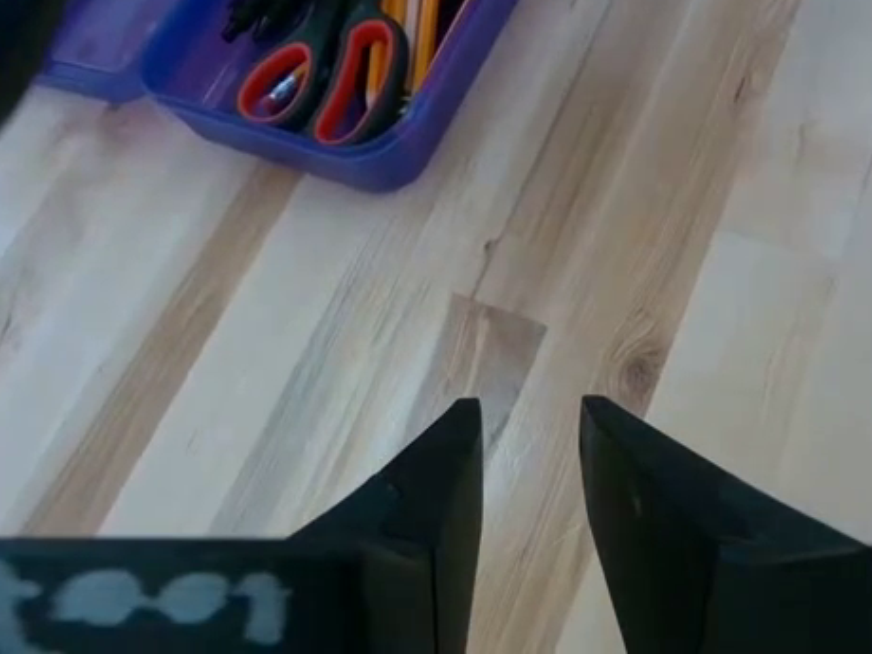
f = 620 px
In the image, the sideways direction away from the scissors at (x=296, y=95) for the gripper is right.
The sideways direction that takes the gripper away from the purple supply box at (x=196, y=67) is right.
